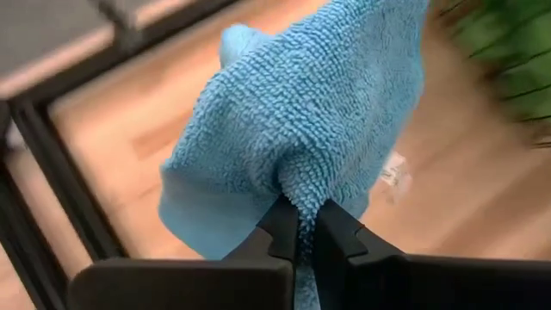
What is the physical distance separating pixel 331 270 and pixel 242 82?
0.217ft

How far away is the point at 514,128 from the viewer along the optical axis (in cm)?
29.5

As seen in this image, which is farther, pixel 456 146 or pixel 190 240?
pixel 456 146

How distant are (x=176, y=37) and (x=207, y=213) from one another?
0.746ft

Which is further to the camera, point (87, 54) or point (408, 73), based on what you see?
point (87, 54)

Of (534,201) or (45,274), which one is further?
(534,201)

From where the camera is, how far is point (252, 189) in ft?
0.359

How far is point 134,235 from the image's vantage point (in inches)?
10.20

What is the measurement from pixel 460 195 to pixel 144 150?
1.047 ft

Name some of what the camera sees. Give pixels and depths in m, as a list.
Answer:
- blue towel [301,186]: 0.092 m

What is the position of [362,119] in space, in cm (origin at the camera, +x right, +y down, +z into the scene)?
(3.3, -1.5, 10.9)

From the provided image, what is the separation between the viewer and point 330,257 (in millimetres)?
70

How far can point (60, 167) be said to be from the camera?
0.252 meters

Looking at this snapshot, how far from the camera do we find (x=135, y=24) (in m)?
0.263

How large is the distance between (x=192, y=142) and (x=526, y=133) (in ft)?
1.165

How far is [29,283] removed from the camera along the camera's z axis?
238 millimetres

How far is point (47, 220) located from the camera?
255 millimetres

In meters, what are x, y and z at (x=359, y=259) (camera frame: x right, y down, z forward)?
(0.017, 0.022, 0.059)
